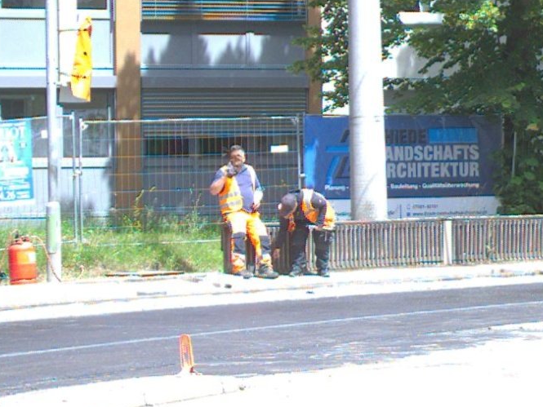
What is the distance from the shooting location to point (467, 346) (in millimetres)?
23171

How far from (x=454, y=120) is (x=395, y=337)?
60.7ft

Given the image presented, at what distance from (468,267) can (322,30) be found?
15530mm

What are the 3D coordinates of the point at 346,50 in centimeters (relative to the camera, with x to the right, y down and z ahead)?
(119, -241, 4447)

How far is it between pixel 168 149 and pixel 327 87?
10.5 ft

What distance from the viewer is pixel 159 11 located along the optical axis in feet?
164

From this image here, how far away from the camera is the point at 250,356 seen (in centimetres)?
2213

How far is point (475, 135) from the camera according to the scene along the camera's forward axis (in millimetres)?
42593

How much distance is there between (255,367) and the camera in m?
21.0

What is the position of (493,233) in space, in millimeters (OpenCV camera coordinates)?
(2886, 394, 36287)

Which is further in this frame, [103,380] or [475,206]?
[475,206]

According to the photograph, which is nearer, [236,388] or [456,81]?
[236,388]

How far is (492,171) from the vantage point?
42.7 metres

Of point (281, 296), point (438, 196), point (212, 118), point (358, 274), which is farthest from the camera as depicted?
point (212, 118)

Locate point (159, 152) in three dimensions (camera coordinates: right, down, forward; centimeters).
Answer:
(-199, -89, 4982)

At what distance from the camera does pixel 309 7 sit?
166 ft

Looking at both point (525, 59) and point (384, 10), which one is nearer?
point (384, 10)

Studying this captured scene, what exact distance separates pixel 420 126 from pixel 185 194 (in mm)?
8820

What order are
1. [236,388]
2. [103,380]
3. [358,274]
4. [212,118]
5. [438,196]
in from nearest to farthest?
[236,388]
[103,380]
[358,274]
[438,196]
[212,118]

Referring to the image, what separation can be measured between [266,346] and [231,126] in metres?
27.5

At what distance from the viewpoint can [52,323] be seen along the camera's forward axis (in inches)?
1050

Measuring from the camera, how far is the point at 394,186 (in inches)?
1409

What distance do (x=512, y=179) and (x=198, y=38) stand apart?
30.2ft
